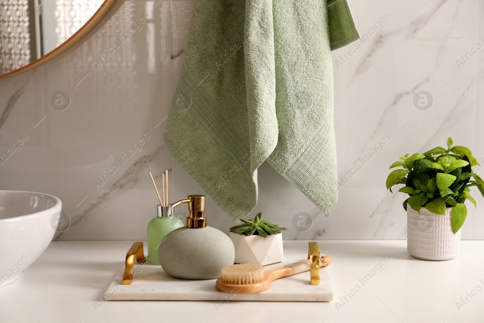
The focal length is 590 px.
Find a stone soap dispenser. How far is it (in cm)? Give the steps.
Location: (196, 246)
Endpoints: (194, 278), (198, 195)
Apparent span = √((198 − 194)² + (278 − 195)²) = 83 px
True span ≈ 14.3 cm
Distance from the camera = focal length × true span ÷ apparent span = 590 × 14.3 ÷ 83 = 101.7 cm
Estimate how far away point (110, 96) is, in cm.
128.2
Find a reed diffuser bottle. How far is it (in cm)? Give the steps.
Location: (161, 222)
Endpoints: (155, 264), (167, 171)
Apparent span = √((167 − 155)² + (264 − 171)²) = 94 px
True span ≈ 17.7 cm
Distance from the camera = focal length × true span ÷ apparent span = 590 × 17.7 ÷ 94 = 111.1 cm
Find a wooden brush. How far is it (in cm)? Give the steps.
Location: (259, 276)
Endpoints: (216, 285), (330, 261)
Apparent span = √((330 − 216)² + (285 − 261)²) = 116 px
True span ≈ 19.2 cm
Distance from the camera = focal length × true span ÷ apparent span = 590 × 19.2 ÷ 116 = 97.7 cm
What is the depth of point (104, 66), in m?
1.27
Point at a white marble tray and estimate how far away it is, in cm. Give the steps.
Location: (206, 289)
Endpoints: (107, 289), (330, 285)
Apparent span = √((330 − 107)² + (289 − 285)²) = 223 px
True span ≈ 37.0 cm
Distance from the camera = focal length × true span ÷ apparent span = 590 × 37.0 ÷ 223 = 97.9 cm
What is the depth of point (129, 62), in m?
1.27
